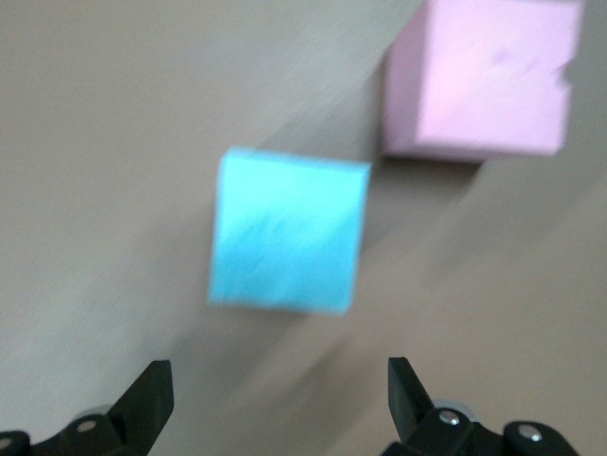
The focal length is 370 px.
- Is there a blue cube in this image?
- Yep
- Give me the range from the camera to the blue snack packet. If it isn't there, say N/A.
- N/A
